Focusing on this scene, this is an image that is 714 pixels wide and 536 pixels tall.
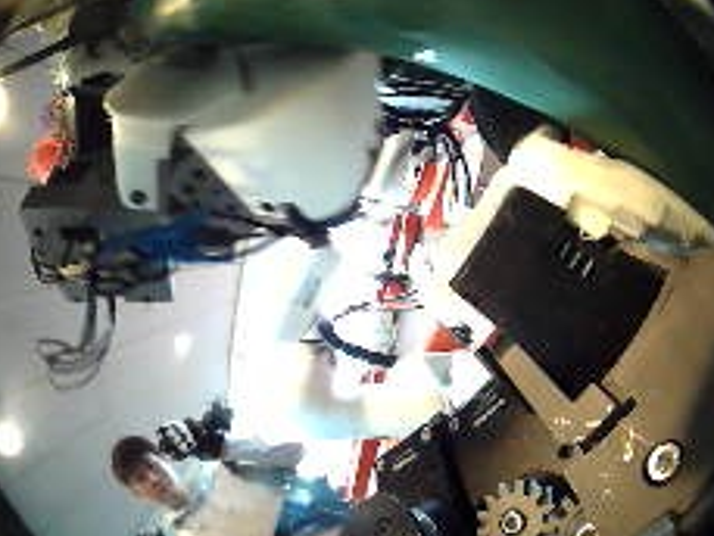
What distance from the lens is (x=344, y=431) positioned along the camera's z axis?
11.92 inches

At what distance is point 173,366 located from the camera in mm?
1917

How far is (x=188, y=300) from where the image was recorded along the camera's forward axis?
2066 mm

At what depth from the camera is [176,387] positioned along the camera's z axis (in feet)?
6.486

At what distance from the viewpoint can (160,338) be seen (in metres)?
1.720

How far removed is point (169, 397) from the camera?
1.869m

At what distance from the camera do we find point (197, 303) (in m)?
2.219

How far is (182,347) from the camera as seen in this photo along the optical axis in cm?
204.9
